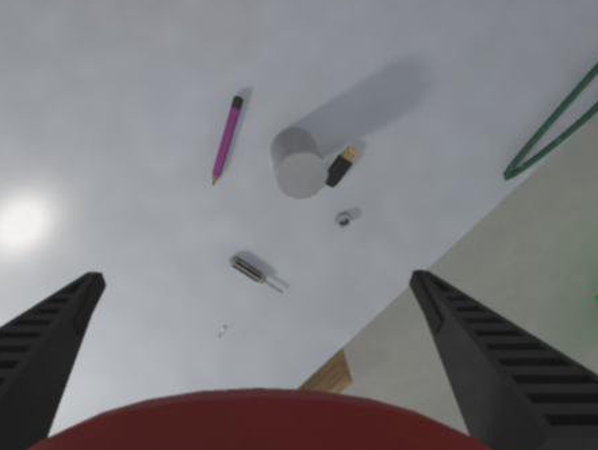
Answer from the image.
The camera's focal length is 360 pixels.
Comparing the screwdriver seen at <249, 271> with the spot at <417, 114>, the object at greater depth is the screwdriver seen at <249, 271>.
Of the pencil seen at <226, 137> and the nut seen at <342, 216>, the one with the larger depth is the nut.
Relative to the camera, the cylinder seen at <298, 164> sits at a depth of 31.2 cm.
